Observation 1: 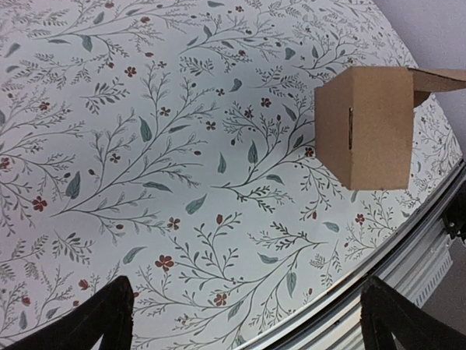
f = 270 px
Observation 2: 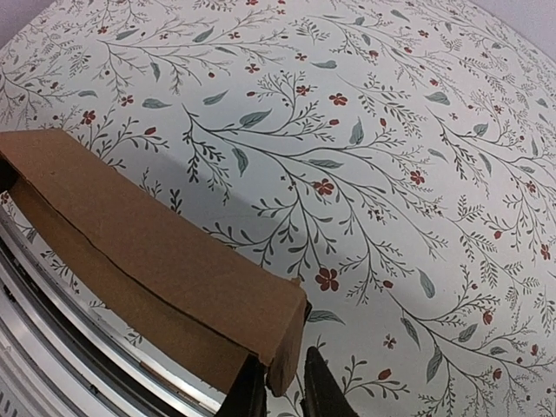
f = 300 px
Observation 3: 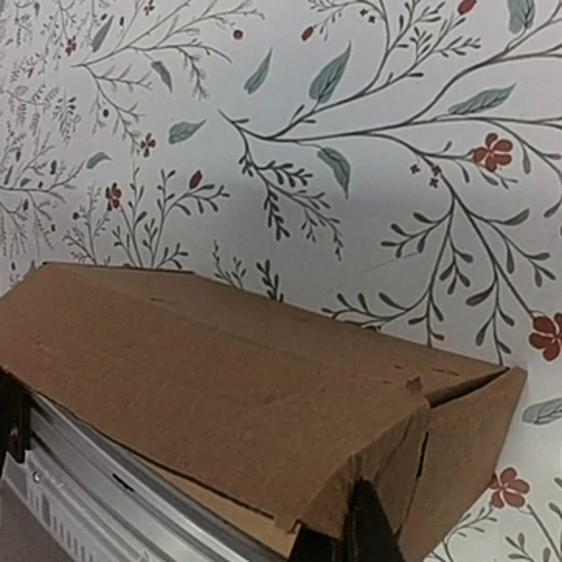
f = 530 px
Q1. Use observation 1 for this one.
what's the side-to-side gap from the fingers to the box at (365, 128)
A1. My estimate is 86 mm right.

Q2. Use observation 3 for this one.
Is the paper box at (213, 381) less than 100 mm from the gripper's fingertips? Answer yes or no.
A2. Yes

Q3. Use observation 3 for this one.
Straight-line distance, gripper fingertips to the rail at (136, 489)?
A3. Around 274 mm, I'd say.

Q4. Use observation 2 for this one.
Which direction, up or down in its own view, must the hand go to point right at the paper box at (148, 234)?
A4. The answer is up.

